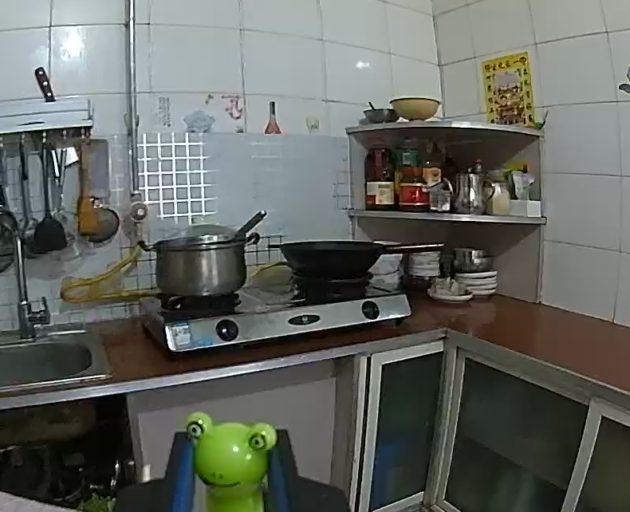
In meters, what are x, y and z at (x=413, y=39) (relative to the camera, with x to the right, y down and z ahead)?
(0.468, -0.968, 2.027)

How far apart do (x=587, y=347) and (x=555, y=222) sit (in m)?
0.600

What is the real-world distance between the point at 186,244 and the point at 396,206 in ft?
2.984

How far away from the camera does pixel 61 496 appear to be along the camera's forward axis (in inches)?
47.19

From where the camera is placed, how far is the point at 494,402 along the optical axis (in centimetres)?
130.5

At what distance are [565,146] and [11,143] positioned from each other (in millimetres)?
1830

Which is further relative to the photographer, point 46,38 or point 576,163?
point 576,163

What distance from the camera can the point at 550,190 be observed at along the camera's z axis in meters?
1.676

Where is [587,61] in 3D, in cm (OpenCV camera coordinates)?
(98.9, -70.7, 145.7)

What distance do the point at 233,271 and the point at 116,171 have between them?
539mm

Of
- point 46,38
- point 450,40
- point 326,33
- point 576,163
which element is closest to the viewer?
point 46,38

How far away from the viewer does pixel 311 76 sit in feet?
5.870

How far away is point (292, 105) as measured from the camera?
69.19 inches

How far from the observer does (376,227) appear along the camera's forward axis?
1.930 metres

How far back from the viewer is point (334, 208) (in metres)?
1.882

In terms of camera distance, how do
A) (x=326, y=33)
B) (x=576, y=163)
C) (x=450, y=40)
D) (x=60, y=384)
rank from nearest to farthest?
(x=60, y=384)
(x=576, y=163)
(x=326, y=33)
(x=450, y=40)

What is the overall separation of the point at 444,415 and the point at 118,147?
4.308ft

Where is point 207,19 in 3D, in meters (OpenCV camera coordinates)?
(-0.340, -0.844, 1.565)

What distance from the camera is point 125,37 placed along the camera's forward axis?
56.19 inches

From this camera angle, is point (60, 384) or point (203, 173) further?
point (203, 173)

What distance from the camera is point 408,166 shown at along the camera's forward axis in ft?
5.957

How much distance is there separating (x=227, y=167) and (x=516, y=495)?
1.385 metres

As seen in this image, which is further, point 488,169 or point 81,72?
point 488,169
